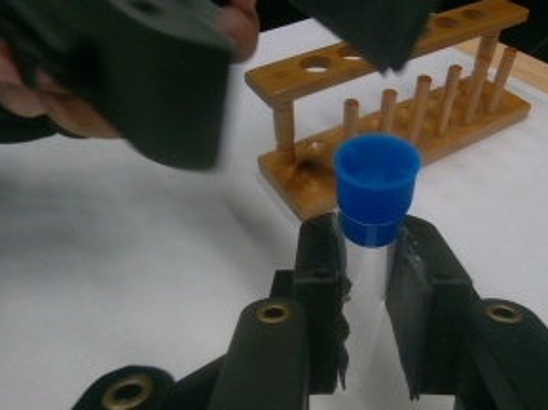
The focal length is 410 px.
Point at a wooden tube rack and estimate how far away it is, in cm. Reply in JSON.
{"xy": [298, 166], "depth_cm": 30.9}
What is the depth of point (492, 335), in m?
0.063
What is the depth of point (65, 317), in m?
0.239
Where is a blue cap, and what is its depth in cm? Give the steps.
Position in the image: (376, 160)
Endpoints: (377, 135), (377, 245)
Apparent size = 245 - 135 = 110 px
Actual size: about 2.0 cm
Depth = focal length * actual size / apparent size = 410 * 2.0 / 110 = 7.5 cm
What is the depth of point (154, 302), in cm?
24.6
